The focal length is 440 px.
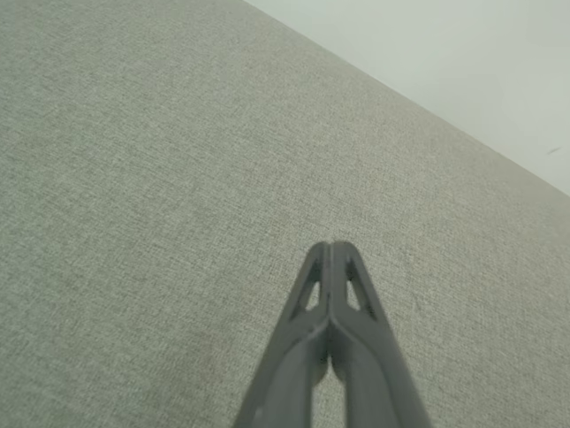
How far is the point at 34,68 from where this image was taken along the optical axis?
0.784 feet

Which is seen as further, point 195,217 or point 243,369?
point 195,217

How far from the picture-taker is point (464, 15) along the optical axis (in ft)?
1.63

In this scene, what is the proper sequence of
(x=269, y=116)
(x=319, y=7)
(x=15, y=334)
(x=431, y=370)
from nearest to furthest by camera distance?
(x=15, y=334)
(x=431, y=370)
(x=269, y=116)
(x=319, y=7)

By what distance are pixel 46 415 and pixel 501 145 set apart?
23.68 inches

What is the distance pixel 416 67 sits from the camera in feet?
1.79

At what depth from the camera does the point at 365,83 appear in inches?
15.88

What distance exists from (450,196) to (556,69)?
34.4 centimetres

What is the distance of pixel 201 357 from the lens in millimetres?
170

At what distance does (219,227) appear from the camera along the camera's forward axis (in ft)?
0.68

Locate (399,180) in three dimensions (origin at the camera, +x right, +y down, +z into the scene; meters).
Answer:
(0.077, -0.023, 0.288)

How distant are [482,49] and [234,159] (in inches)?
16.67

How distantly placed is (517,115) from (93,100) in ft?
1.72

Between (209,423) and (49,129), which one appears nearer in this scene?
(209,423)

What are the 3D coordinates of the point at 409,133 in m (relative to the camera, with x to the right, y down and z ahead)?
(0.104, -0.068, 0.355)

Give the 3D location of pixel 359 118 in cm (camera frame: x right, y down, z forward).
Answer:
(5.7, -7.4, 32.9)

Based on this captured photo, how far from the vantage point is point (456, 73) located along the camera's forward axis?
538mm

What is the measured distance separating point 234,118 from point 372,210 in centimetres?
10.0

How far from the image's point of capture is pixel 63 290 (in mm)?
168

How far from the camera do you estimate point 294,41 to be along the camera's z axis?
404mm

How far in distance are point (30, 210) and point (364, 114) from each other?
0.797 feet

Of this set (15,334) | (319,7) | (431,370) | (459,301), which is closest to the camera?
(15,334)

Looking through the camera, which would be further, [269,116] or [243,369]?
[269,116]
